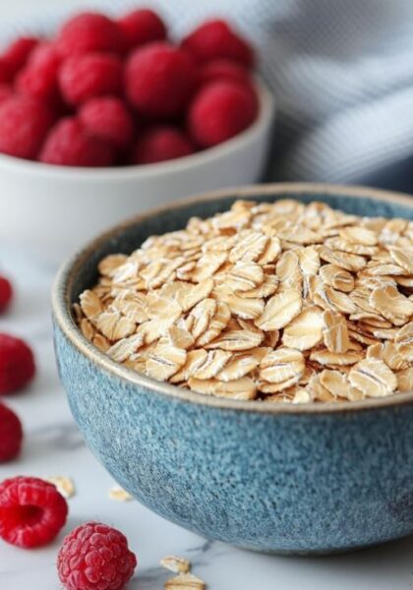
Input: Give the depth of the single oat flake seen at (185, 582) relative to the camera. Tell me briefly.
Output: The depth is 0.352 m.
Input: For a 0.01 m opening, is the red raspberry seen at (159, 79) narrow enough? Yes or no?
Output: no
